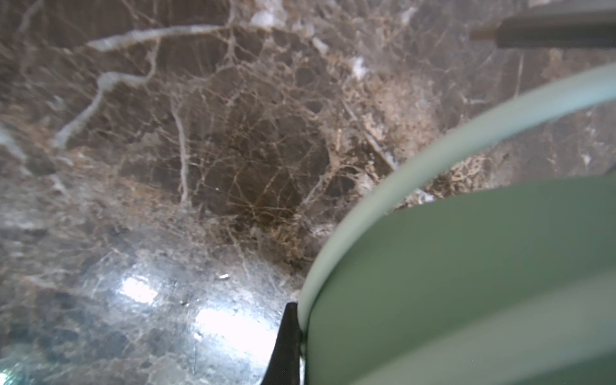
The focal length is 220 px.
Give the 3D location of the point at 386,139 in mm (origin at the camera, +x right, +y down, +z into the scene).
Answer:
(42, -26, 111)

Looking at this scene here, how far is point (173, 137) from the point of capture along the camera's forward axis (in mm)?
84

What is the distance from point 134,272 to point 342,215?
0.316 ft

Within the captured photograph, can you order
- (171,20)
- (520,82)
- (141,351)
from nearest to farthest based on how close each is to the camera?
1. (171,20)
2. (141,351)
3. (520,82)

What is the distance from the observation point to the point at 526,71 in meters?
0.127

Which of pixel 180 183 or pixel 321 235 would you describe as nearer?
pixel 180 183

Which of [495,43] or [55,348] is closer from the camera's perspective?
[55,348]

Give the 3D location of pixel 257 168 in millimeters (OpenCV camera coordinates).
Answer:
(-21, -10, 96)

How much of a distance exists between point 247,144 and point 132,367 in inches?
4.35

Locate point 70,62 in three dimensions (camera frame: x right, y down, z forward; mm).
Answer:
(-78, -40, 72)

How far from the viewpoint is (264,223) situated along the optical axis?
0.336ft

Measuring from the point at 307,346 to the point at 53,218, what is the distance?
102mm

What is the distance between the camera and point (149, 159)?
0.084m

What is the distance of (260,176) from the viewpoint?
97 mm

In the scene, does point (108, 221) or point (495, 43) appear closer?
point (108, 221)

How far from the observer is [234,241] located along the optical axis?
100mm

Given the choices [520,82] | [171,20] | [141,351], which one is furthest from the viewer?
[520,82]

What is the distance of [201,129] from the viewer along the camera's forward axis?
8.6cm

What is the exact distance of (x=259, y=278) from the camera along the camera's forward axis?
0.108 meters

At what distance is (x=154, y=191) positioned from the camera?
0.087 m

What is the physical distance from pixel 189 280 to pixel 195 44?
9.2 cm

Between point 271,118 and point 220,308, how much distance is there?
0.088 metres

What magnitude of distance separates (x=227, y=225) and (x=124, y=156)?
4.6cm
